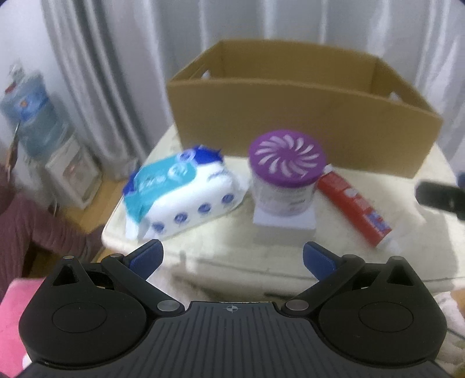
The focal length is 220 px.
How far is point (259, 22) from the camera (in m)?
0.52
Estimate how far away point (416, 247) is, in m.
0.20
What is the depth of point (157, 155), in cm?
31.9
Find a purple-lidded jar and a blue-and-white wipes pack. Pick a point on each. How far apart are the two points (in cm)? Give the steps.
Purple-lidded jar: at (288, 160), depth ≈ 17.3 cm
Blue-and-white wipes pack: at (176, 193), depth ≈ 20.6 cm
Offset in the image plane ≈ 10.2 cm
Depth offset = 20.6 − 17.3 = 3.3 cm
Straight-line distance = √(offset in the image plane² + depth offset²) = √(10.2² + 3.3²) = 10.7 cm
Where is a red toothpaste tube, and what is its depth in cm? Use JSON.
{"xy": [341, 193], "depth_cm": 23.4}
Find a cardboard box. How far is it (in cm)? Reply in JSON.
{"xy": [243, 89], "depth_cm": 22.0}
